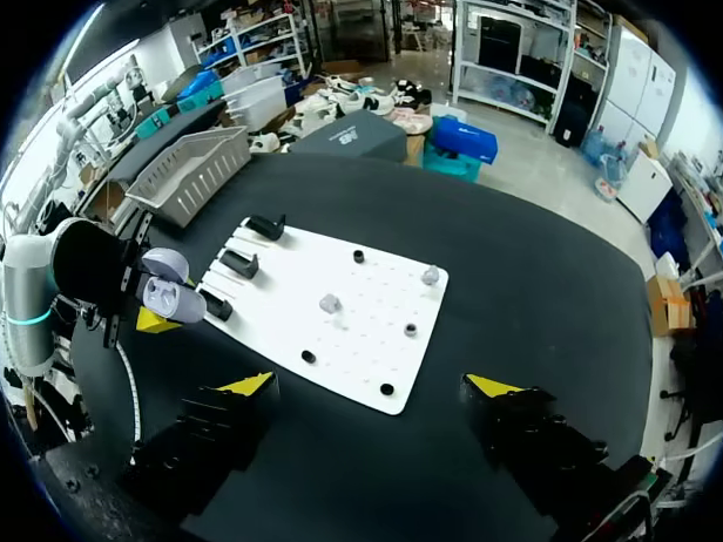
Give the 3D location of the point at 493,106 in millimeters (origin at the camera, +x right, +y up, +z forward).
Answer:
(1563, 2044, 2201)

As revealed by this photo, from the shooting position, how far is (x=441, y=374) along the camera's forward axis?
211 mm

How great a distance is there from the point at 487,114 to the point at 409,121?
209.9 cm

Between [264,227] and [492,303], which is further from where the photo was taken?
[264,227]

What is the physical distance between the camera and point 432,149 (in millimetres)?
1161

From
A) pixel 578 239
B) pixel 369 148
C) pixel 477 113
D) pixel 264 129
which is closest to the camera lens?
pixel 578 239

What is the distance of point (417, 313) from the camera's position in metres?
0.239

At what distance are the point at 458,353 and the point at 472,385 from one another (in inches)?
5.68

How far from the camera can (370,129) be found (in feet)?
2.266

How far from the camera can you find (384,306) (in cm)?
24.7

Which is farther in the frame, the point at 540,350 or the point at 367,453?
the point at 540,350

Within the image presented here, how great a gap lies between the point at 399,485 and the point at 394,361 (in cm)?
12.3

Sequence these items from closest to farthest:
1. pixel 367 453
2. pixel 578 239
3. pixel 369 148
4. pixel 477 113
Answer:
1. pixel 367 453
2. pixel 578 239
3. pixel 369 148
4. pixel 477 113

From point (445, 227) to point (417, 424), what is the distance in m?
0.233

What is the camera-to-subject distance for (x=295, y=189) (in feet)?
1.243

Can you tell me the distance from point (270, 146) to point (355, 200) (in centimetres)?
78.9

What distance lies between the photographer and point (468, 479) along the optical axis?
5.96 inches

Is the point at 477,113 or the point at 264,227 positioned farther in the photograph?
the point at 477,113

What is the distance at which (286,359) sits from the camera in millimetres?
229

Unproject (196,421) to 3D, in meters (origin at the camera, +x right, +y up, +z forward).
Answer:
(-0.050, -0.044, 0.052)

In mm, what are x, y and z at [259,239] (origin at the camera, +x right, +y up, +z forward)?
(-139, 44, 318)

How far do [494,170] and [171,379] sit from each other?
2.012m

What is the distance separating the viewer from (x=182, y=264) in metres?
0.122
